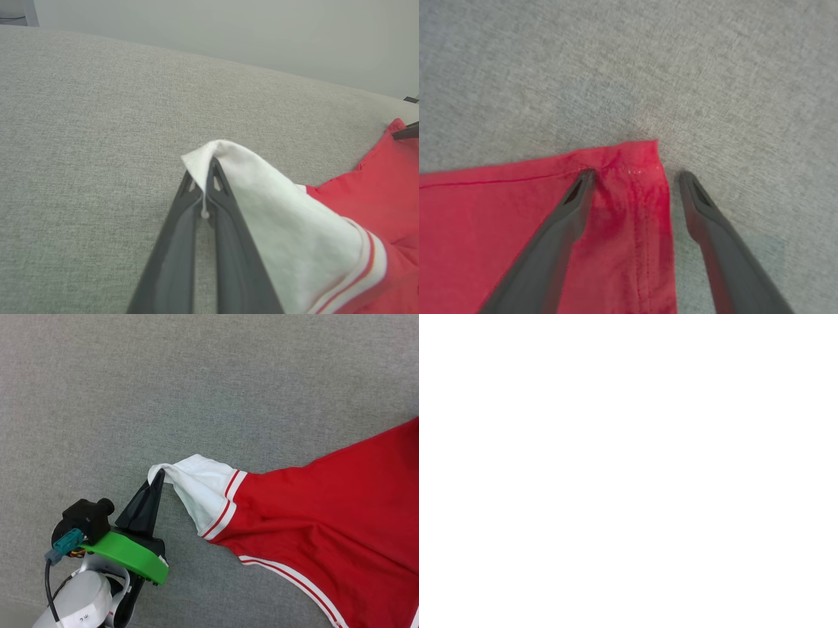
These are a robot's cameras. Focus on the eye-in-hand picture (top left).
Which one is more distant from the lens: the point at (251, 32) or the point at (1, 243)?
My answer is the point at (251, 32).

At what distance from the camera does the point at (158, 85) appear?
Approximately 9.5 in.

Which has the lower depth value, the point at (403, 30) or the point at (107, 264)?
Looks like the point at (107, 264).

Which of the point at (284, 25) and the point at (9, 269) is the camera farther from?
The point at (284, 25) is further.

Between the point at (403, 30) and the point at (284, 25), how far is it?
Close to 13.2 in.

